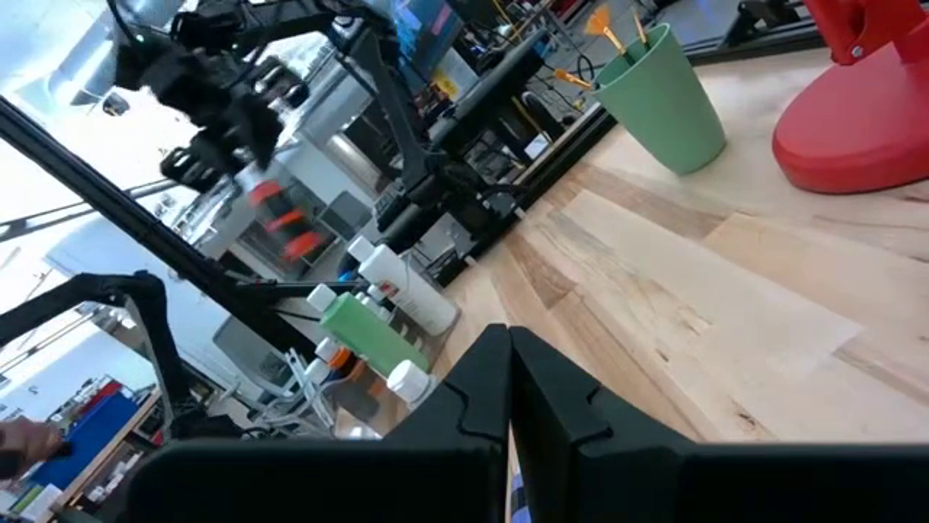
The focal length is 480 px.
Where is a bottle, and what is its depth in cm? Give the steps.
Location: (385, 270)
Opposite edges: (353, 241), (449, 326)
Apparent size = √((449 − 353)² + (326 − 241)²) = 128 px
Physical size ≈ 16.6 cm
Depth = focal length × physical size ÷ apparent size = 480 × 16.6 ÷ 128 = 62.3 cm
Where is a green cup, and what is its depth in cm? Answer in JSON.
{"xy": [649, 93], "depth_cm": 41.0}
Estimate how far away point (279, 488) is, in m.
0.036
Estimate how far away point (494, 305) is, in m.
0.579
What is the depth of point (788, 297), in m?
0.281
